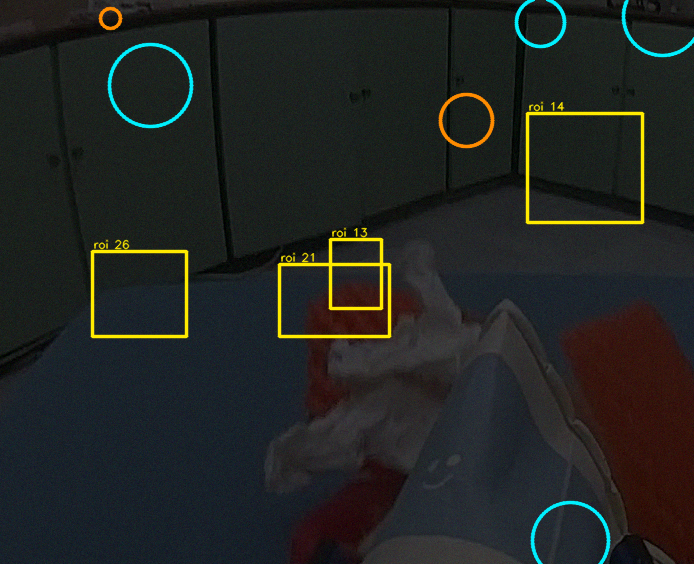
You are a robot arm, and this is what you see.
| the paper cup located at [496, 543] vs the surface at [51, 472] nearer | paper cup located at [496, 543] |
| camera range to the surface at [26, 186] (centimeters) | 136 |
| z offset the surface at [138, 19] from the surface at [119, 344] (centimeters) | 99 |
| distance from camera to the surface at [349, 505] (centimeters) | 22 |
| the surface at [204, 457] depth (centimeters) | 31 |
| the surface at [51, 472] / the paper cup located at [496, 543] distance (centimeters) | 29 |
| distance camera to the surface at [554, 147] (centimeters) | 240 |
